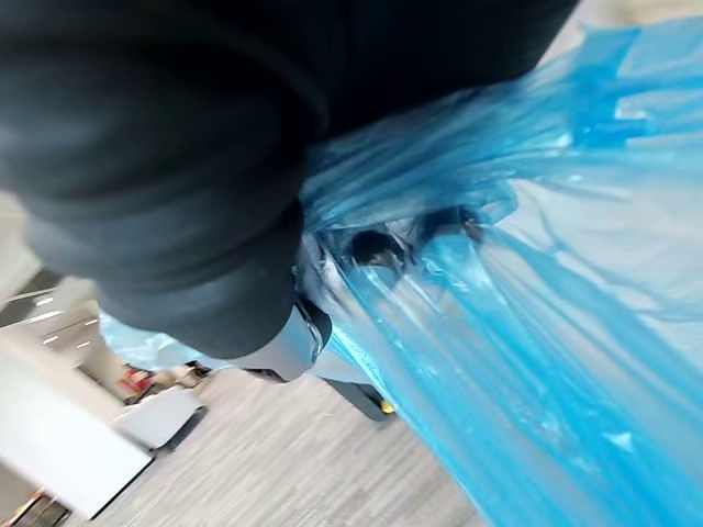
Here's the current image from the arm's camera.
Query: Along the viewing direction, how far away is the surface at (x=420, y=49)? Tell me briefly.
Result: Close to 7.6 cm.
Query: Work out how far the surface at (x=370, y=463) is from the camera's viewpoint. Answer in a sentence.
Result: It's 109.4 cm away.
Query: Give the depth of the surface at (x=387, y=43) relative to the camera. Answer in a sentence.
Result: Its depth is about 7.0 cm.
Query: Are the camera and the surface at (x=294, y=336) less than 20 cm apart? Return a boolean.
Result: true
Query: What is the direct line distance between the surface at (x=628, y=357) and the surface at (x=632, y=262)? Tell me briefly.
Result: Just about 3.3 cm.
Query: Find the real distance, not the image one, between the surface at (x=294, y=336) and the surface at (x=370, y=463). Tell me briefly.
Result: Just about 117.5 cm.
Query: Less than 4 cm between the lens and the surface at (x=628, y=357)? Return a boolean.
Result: false
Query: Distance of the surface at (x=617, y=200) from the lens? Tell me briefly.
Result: Approximately 10.5 cm.
